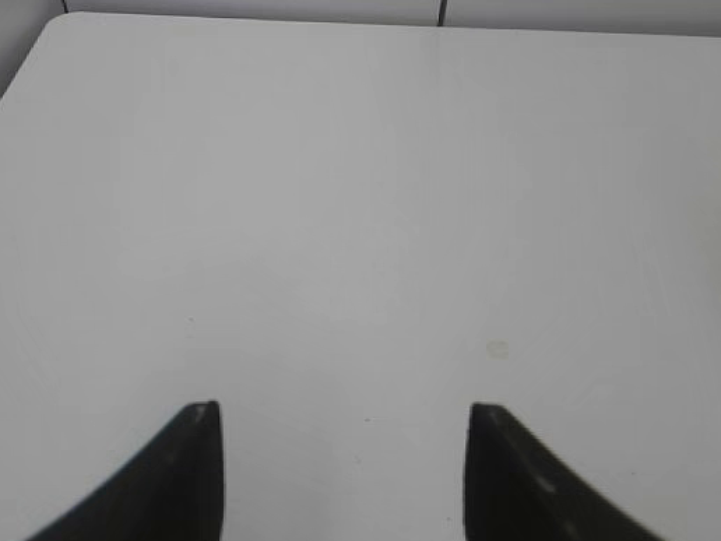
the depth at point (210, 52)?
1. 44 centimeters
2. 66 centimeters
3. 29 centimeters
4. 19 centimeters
2
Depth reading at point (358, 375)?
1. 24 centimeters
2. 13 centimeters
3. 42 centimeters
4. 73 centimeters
3
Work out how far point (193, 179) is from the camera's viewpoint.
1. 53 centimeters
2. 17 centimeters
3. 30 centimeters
1
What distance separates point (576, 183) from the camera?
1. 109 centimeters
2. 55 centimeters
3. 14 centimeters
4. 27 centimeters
2
